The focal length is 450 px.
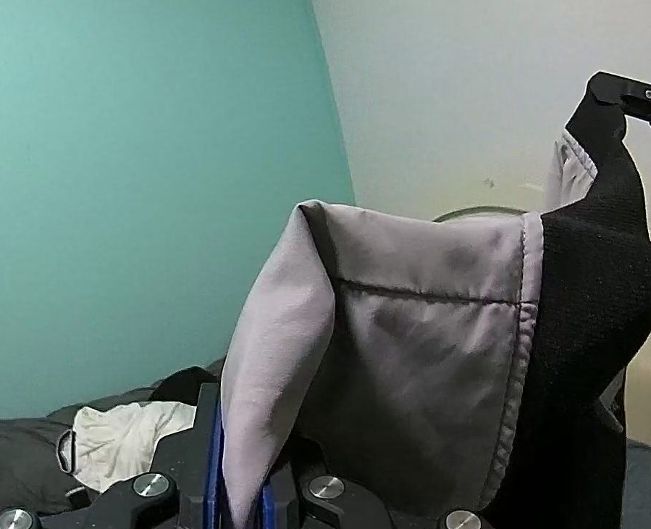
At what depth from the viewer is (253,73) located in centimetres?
149.2

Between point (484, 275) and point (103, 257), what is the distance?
1334 mm

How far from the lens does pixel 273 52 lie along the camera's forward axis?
1.53 m

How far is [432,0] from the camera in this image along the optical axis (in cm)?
110.5

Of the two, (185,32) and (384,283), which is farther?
(185,32)

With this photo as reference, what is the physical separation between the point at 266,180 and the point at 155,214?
420mm

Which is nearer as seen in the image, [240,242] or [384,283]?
[384,283]

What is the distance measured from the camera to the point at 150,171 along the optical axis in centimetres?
131.3

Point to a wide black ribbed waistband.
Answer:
(589, 307)

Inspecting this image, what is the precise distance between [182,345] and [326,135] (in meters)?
0.94

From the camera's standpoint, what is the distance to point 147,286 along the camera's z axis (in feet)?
4.36

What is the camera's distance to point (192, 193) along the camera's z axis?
139.8 centimetres

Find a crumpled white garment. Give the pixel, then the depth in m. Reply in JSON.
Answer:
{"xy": [126, 438], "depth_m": 0.985}

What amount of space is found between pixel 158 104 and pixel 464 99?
0.94 metres

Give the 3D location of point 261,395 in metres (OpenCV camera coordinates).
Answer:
(-0.014, 0.029, 0.094)

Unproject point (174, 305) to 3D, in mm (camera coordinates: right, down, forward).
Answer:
(-486, 133, 1382)

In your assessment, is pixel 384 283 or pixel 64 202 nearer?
pixel 384 283

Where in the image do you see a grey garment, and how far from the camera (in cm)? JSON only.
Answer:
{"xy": [416, 336], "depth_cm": 11.7}

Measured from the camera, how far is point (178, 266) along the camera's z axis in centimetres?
138.5

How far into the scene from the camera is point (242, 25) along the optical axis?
4.770 feet
